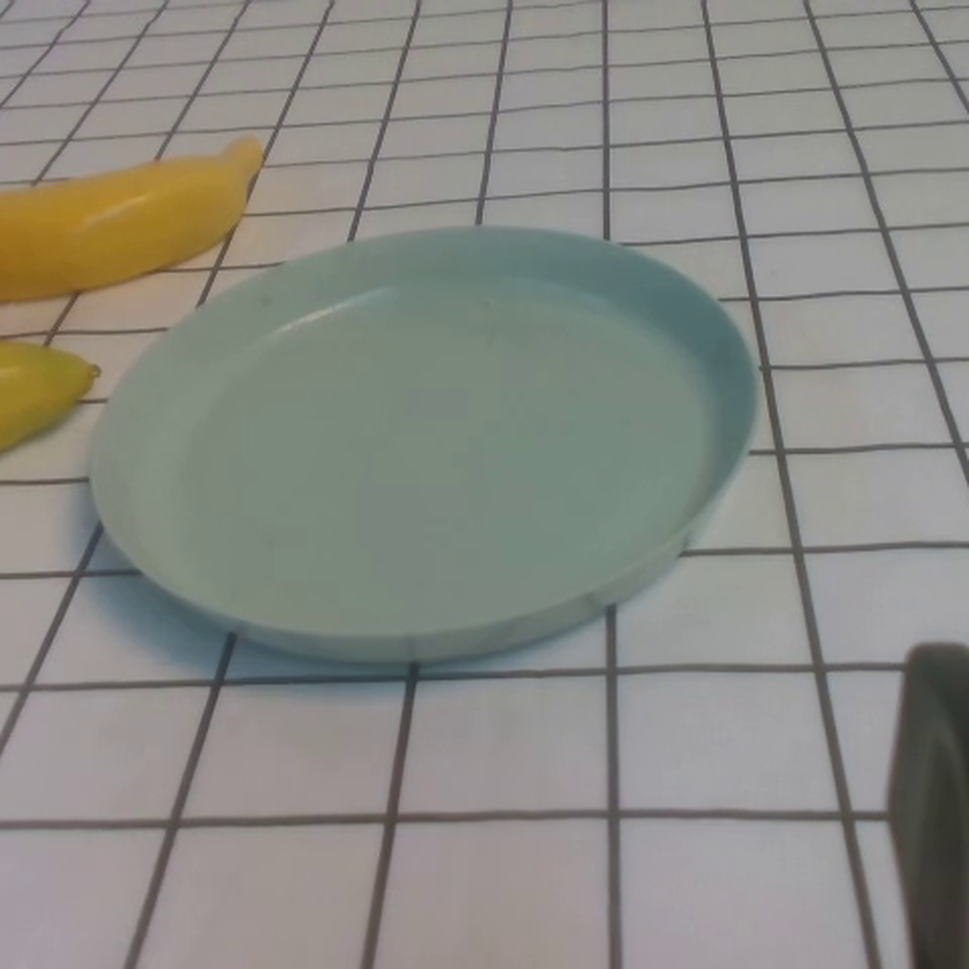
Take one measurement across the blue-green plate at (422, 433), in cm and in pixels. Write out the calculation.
Physical span ≈ 18.8 cm
Opposite edges: (93, 497), (757, 395)
Apparent span = sqrt((757 - 93)^2 + (497 - 395)^2) = 672 px
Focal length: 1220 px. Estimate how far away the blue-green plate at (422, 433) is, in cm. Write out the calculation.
Distance = focal length * physical span / apparent span = 1220 * 18.8 / 672 = 34.1 cm
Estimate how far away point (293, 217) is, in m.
0.50
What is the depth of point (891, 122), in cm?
51.2
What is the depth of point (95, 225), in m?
0.45
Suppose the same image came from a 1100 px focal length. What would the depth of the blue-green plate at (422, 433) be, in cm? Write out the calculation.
Distance = focal length * physical span / apparent span = 1100 * 18.8 / 672 = 30.8 cm
